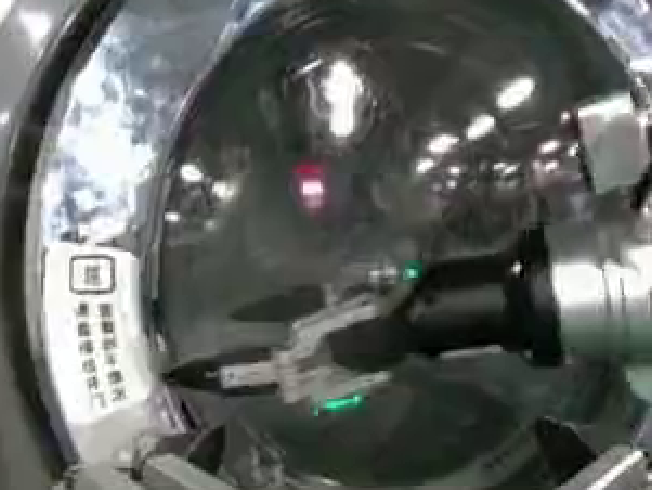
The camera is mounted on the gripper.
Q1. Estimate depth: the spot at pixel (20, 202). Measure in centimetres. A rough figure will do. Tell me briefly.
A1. It's roughly 44 cm from the lens.

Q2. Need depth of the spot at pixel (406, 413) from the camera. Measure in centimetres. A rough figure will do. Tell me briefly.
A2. 50 cm.

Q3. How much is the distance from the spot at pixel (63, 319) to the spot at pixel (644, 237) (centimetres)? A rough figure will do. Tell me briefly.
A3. It comes to 32 cm.

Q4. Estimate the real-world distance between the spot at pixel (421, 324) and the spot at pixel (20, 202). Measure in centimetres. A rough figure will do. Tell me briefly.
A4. 26 cm

